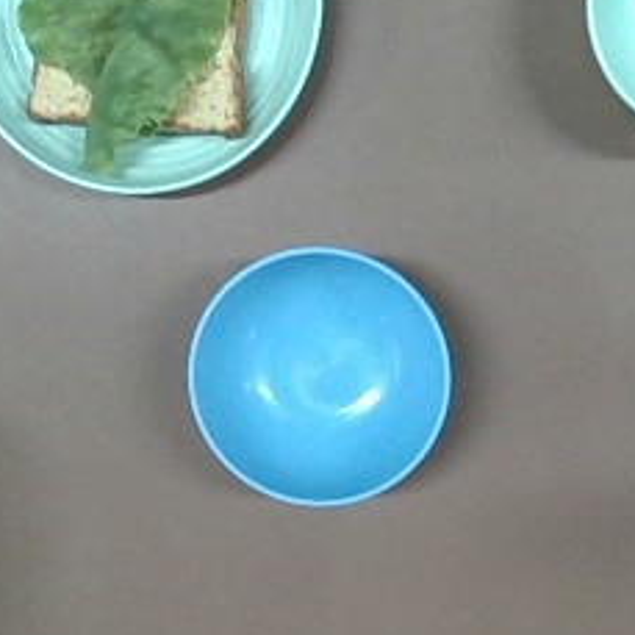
I need the width of the blue bowl at (320, 364). Best guess: 137 mm.
